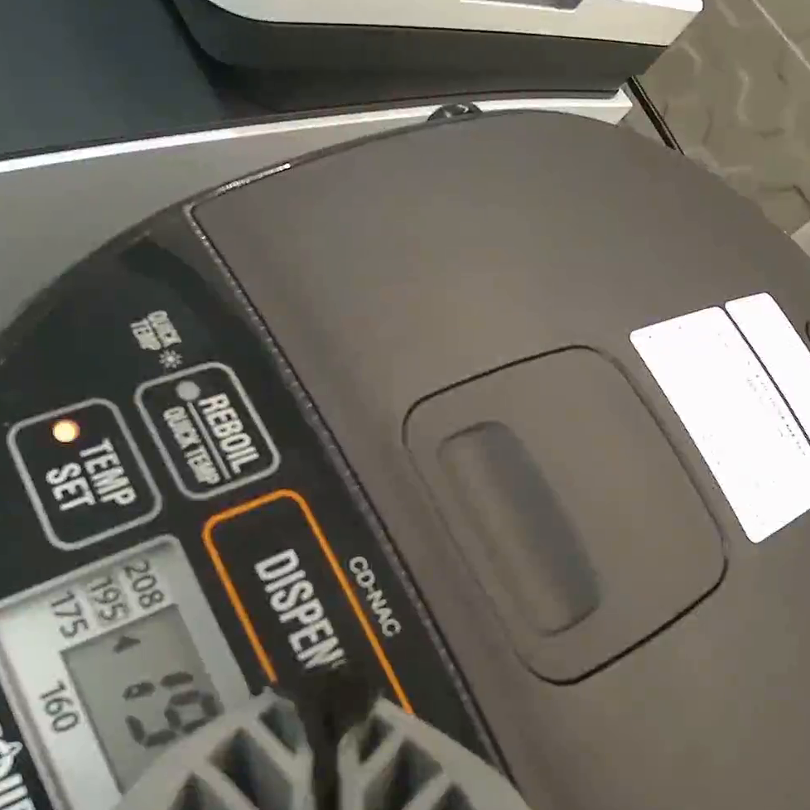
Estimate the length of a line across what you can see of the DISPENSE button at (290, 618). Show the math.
Actual size ≈ 1.9 cm
Edge pixels: (250, 638), (353, 589)
Size in the image = sqrt((353 - 250)^2 + (638 - 589)^2) = 114 px
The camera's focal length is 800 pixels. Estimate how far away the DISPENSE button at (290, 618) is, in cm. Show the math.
Distance from the camera = focal length * actual size / size in the image = 800 * 1.9 / 114 = 13.3 cm
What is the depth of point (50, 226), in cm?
30.3
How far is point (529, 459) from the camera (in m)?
0.152
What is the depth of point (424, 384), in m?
0.152
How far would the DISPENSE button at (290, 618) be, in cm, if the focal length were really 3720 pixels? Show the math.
Distance from the camera = focal length * actual size / size in the image = 3720 * 1.9 / 114 = 62.0 cm
